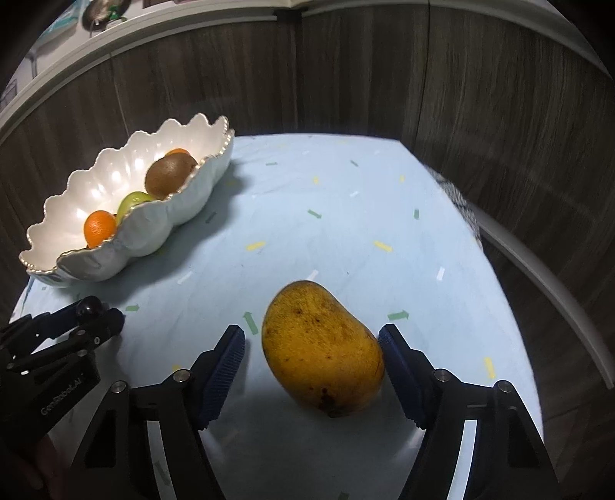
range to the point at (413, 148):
34.5 centimetres
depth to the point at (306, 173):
25.6 centimetres
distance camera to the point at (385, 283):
15.4 centimetres
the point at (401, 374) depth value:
8.2 centimetres
